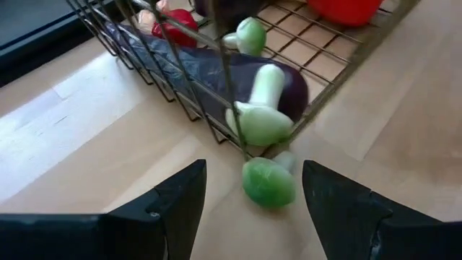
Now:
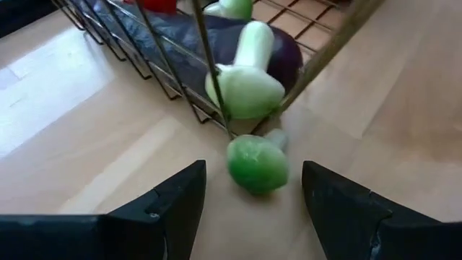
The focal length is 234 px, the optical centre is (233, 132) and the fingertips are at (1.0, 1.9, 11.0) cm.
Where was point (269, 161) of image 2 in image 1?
[278, 181]
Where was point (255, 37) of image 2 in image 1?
[269, 79]
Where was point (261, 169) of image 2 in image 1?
[271, 187]
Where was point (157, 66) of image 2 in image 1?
[183, 96]
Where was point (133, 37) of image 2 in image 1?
[162, 68]
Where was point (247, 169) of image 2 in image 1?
[259, 186]
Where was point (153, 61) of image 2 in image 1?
[180, 91]
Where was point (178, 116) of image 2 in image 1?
[199, 136]
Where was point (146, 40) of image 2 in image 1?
[173, 71]
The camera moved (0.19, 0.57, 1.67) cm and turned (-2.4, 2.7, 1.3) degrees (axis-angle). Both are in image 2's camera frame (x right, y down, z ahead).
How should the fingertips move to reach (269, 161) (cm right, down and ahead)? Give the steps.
Match in image 1: (278, 181)
Lens distortion: small
With the camera's turn undone = (278, 181) rotated by (2.4, -2.7, -1.3) degrees = (267, 170)
Disparity in y = 170 - 161 = 9 px, too small to triangulate
Estimated depth ≈ 9.3 cm
Right of the camera = (x - centre x) * depth / focal length = (269 - 233) * 9.3 / 234 = 1.4 cm
Down from the camera = (y - centre y) * depth / focal length = (161 - 132) * 9.3 / 234 = 1.2 cm
From the fingertips = (right, down, depth) - fingertips = (1.4, 1.2, 9.3) - (1.0, 1.9, 11.0) = (0.4, -0.7, -1.7) cm
If I closed now, would that point be between the fingertips? maybe
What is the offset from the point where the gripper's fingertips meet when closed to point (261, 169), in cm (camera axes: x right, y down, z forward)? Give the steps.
Match in image 1: (271, 187)
Lens distortion: small
With the camera's turn undone = (271, 187) rotated by (2.4, -2.7, -1.3) degrees = (261, 176)
Disparity in y = 176 - 169 = 7 px, too small to triangulate
Estimated depth ≈ 9.2 cm
Right of the camera = (x - centre x) * depth / focal length = (261 - 233) * 9.2 / 234 = 1.1 cm
Down from the camera = (y - centre y) * depth / focal length = (169 - 132) * 9.2 / 234 = 1.5 cm
From the fingertips = (right, down, depth) - fingertips = (1.1, 1.5, 9.2) - (1.0, 1.9, 11.0) = (0.1, -0.4, -1.8) cm
If I closed now, would that point be between the fingertips? maybe
